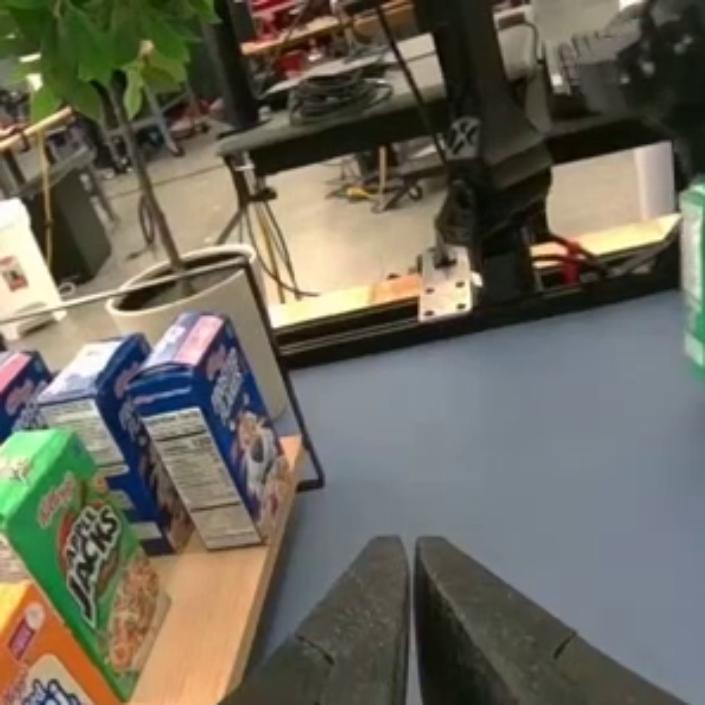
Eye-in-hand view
Prompt: Must the blue box at pixel (198,399) go left or right to be in the horizontal centre of the picture?
Response: right

Prompt: From the camera's view, does the green cereal box at pixel (34,525) sit to the right or to the left of the blue box at pixel (198,399)?
Response: left

Prompt: Judging by the image, which way, down or up, should the blue box at pixel (198,399) go to reach the green cereal box at pixel (34,525)?
Response: down

